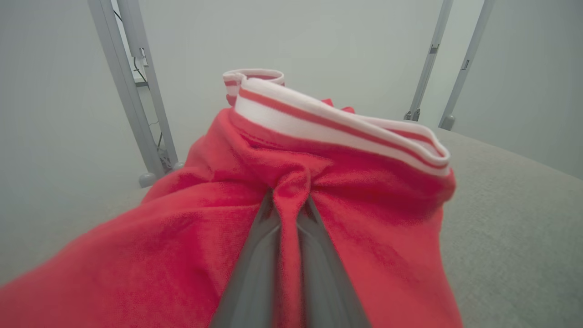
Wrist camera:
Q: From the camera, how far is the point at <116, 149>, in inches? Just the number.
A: 18.0
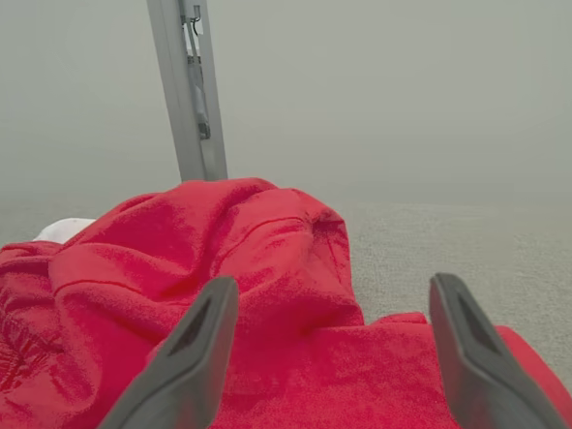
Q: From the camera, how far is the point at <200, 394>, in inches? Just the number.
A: 3.2
